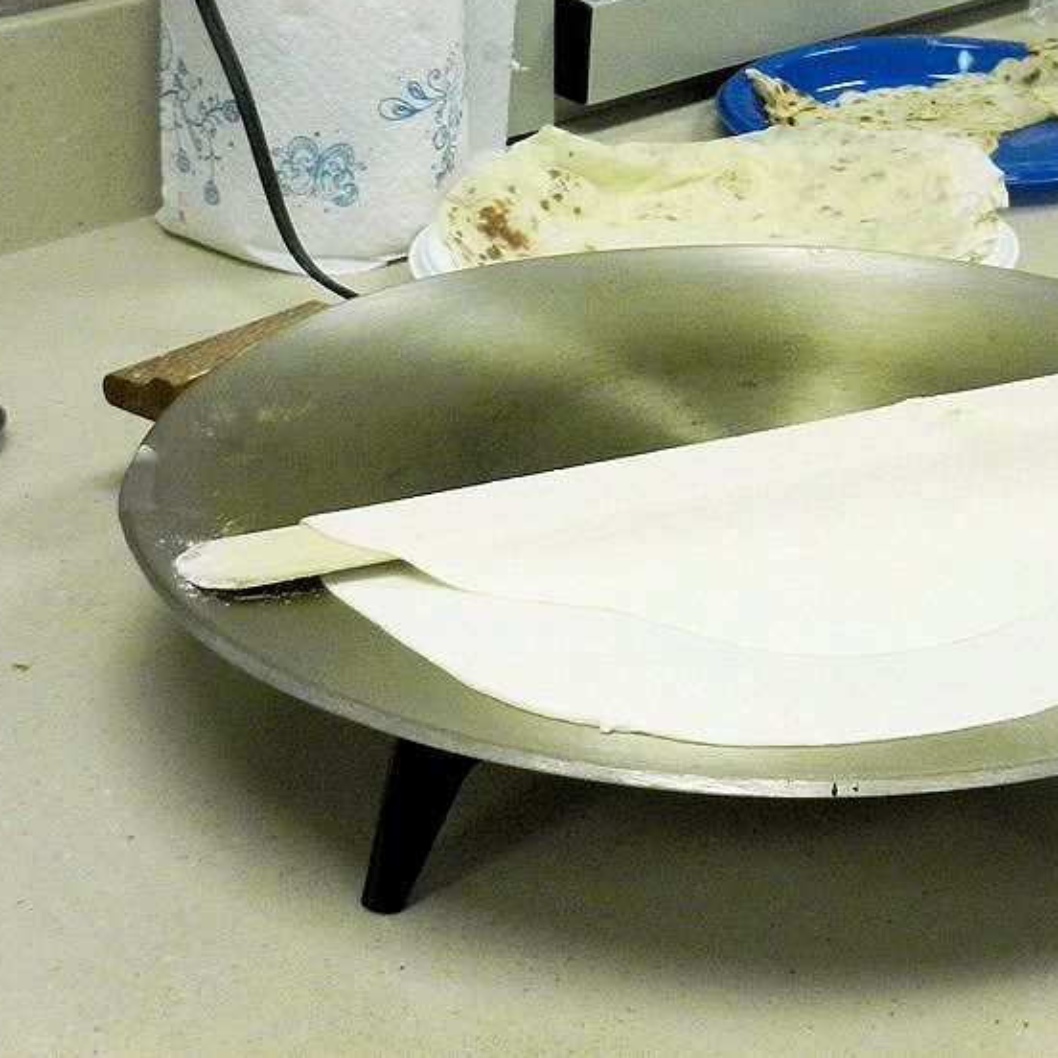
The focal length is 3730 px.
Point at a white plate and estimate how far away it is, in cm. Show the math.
Pixel: (445, 263)
Edges: (403, 257), (1014, 250)
Span in pixels = √((1014 − 403)² + (257 − 250)²) = 611 px
Real span ≈ 23.9 cm
Depth = focal length × real span / span in pixels = 3730 × 23.9 / 611 = 145.9 cm
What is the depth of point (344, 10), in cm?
143.5
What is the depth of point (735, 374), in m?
1.275
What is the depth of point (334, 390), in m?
1.231
